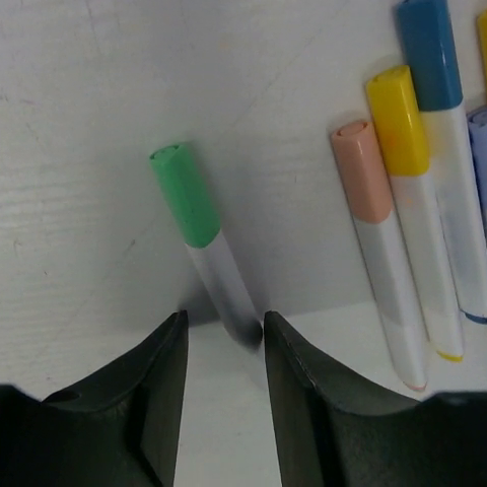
What's the physical length of the mid-green cap located at <181, 182>? Tell me briefly. Answer: The overall length of the mid-green cap located at <181, 182> works out to 32 mm.
What would you say the width of the mid-green cap located at <181, 182> is? Tell me briefly. Answer: Edge to edge, the mid-green cap located at <181, 182> spans 12 mm.
From end to end, how long is the yellow cap located at <390, 90>? Tell me briefly. Answer: At full length, the yellow cap located at <390, 90> measures close to 32 mm.
